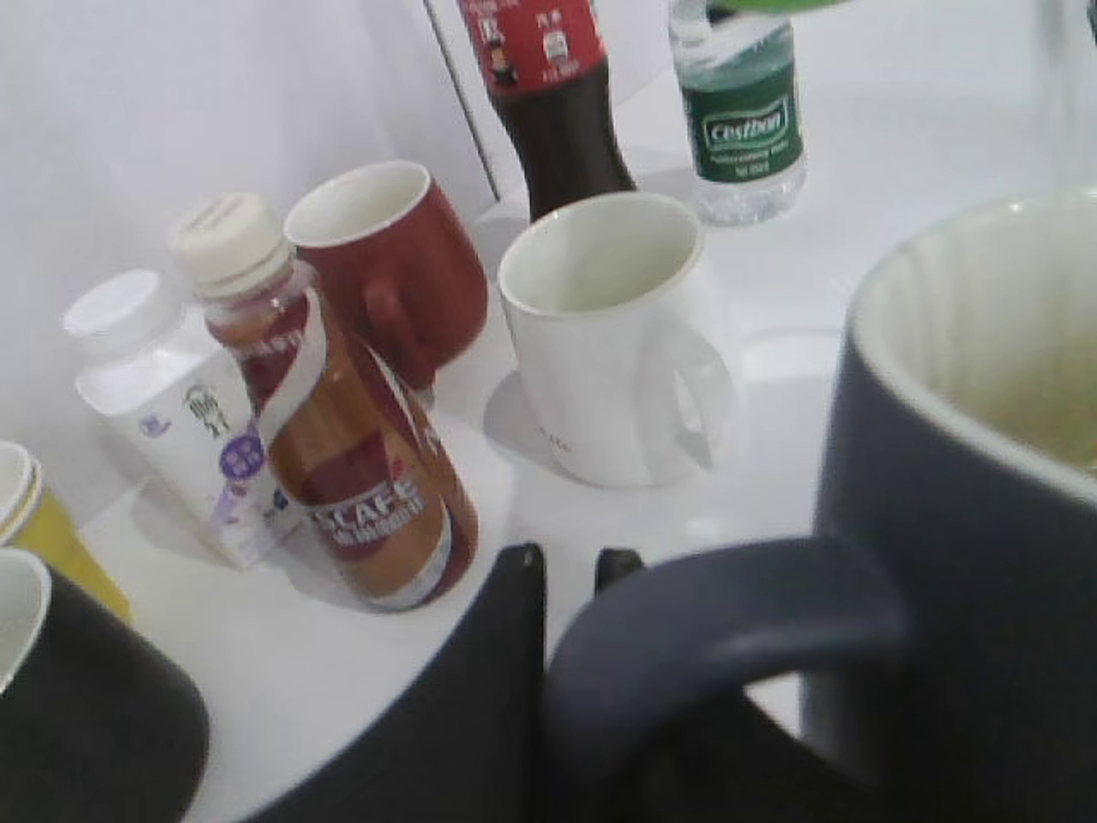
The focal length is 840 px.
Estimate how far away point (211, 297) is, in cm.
25.1
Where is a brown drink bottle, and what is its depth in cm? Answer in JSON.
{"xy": [328, 446], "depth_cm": 27.6}
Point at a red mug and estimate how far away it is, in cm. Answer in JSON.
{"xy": [386, 258], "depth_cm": 39.8}
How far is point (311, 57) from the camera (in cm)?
45.3
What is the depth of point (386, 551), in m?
0.30
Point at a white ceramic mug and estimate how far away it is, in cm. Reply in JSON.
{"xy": [609, 335], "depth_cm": 29.3}
